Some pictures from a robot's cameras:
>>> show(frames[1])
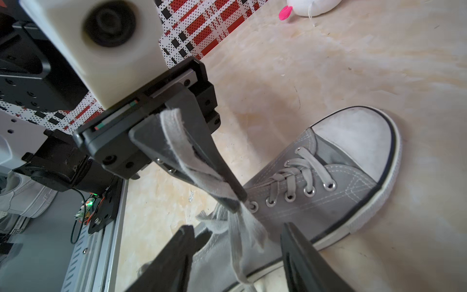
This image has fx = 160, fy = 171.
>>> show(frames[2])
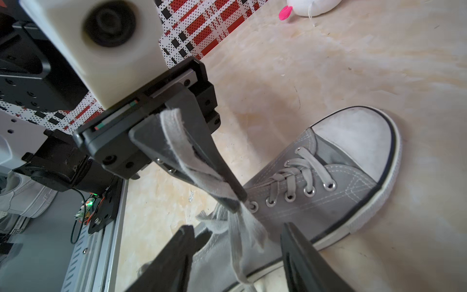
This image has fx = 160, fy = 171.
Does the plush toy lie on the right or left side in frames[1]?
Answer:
right
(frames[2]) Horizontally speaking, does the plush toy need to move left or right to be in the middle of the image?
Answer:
left
